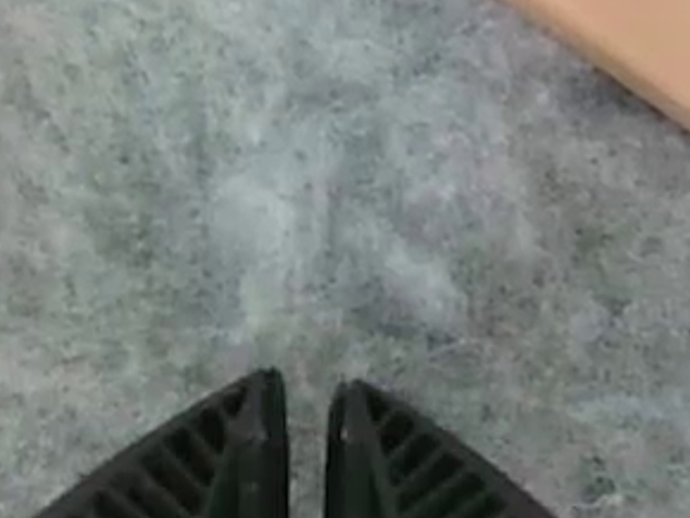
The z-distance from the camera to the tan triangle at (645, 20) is 14.2 centimeters.
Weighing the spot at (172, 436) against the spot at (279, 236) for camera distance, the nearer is the spot at (172, 436).
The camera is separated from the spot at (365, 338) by 14.2 centimeters.
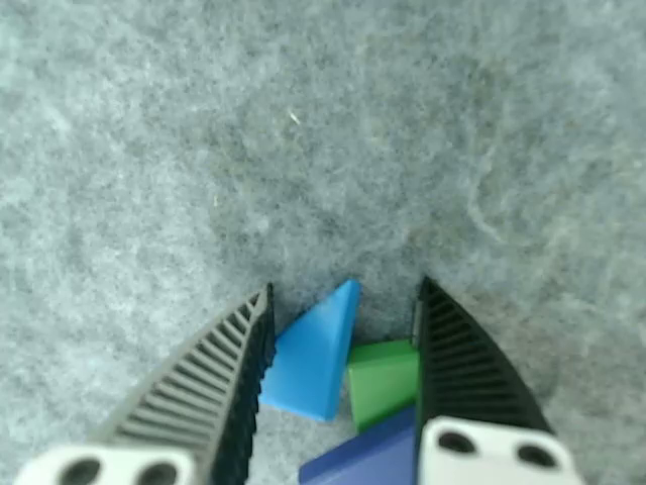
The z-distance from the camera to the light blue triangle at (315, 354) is 11.5 centimeters.
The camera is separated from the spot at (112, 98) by 10.1 centimeters.
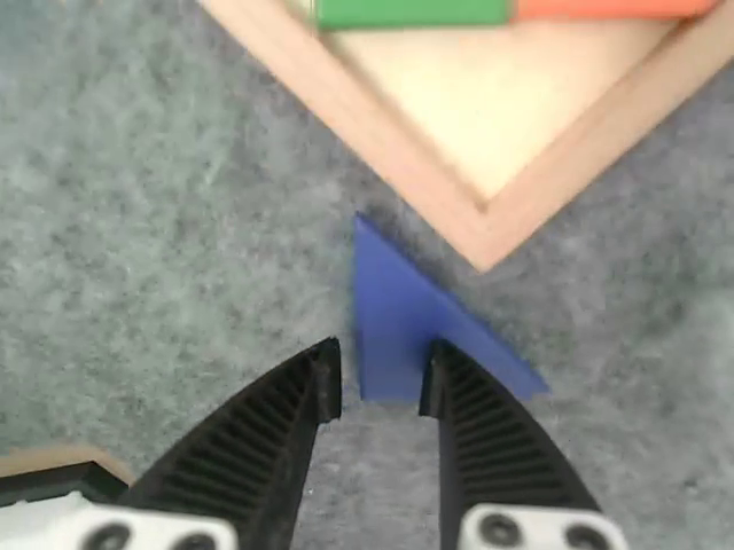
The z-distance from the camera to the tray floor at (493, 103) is 11.0 centimeters.
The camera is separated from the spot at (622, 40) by 10.4 centimeters.
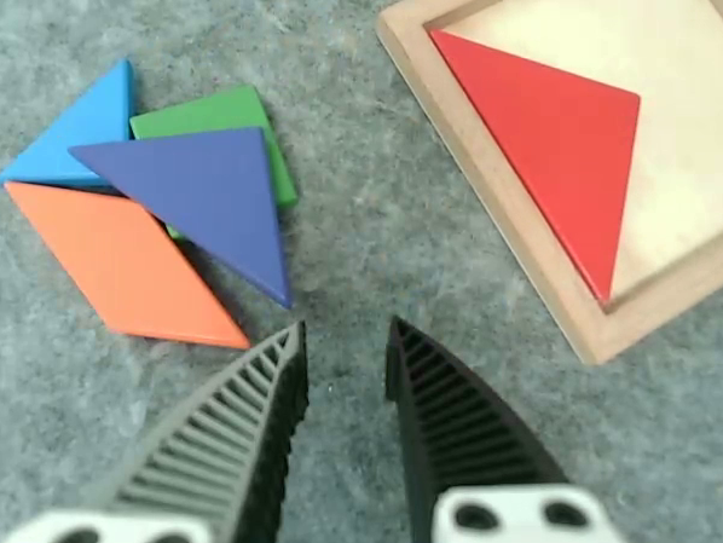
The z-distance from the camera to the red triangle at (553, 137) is 15.1 centimeters.
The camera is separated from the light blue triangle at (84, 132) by 13.8 centimeters.
